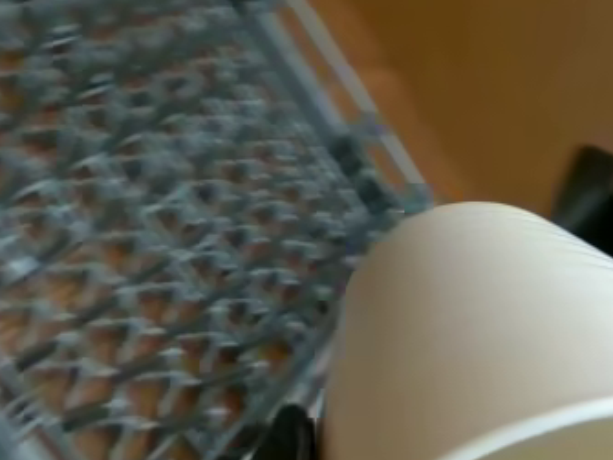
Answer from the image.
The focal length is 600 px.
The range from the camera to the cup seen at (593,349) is 6.2 centimetres.
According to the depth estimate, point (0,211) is 44.5 centimetres from the camera.
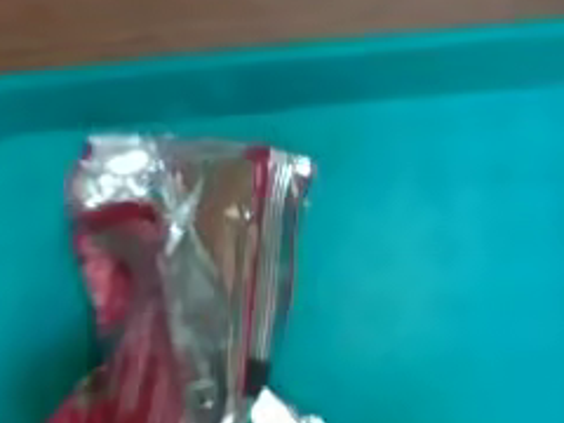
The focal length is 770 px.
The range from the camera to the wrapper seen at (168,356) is 18.0 centimetres.
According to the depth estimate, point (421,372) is 21.1 centimetres from the camera.
